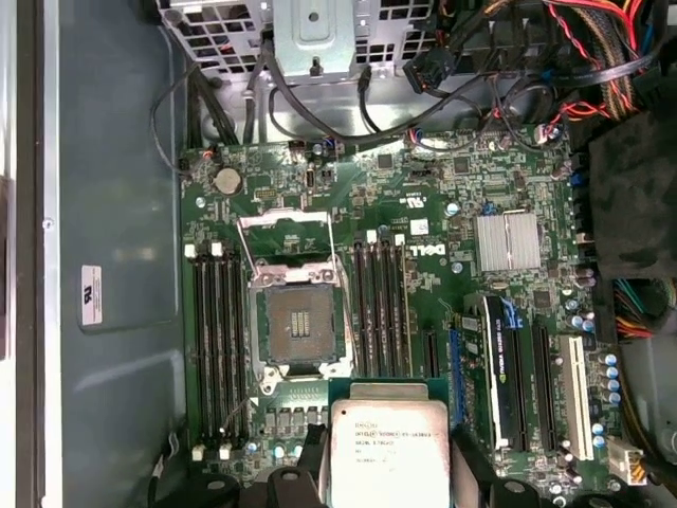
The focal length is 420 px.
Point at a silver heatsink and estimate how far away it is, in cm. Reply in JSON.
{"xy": [506, 237], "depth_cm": 30.9}
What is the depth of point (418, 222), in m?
0.320
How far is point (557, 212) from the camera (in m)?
0.317
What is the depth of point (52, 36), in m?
0.183
